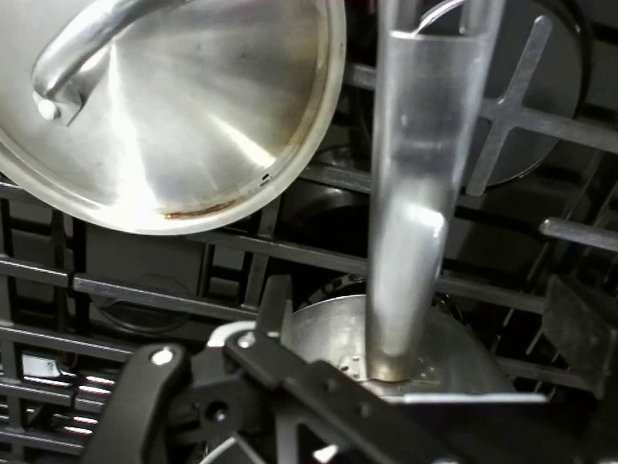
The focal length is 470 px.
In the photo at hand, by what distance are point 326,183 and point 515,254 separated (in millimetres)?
146

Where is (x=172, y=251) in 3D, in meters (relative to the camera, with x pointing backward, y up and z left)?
(-0.302, -0.012, 0.086)

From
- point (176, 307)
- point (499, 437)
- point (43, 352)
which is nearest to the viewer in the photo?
point (499, 437)

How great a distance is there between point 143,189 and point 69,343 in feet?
0.42

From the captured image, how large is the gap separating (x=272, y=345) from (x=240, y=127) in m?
0.15

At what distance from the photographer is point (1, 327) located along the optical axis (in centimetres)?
30.6

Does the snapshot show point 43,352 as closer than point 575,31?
No

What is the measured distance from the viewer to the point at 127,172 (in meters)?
0.24

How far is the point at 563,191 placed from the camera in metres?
0.28

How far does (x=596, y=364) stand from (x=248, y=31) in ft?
0.60

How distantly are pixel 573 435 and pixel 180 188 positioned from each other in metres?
0.21

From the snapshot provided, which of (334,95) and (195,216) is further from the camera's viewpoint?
(195,216)

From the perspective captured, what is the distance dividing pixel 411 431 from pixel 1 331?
1.028 ft

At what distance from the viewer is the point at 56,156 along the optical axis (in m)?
0.24

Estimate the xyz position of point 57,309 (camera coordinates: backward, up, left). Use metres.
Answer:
(-0.313, -0.050, 0.162)

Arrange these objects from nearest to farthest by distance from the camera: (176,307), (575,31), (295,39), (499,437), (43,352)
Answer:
(499,437) → (295,39) → (575,31) → (176,307) → (43,352)

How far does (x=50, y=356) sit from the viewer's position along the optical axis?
33.2 cm

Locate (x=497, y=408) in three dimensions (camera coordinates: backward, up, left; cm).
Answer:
(-9.1, -3.5, -3.7)

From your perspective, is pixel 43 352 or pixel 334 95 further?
pixel 43 352

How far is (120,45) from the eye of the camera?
208 mm

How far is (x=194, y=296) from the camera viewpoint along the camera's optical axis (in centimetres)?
28.9

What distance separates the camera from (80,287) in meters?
0.28

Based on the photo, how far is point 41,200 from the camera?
0.819 ft
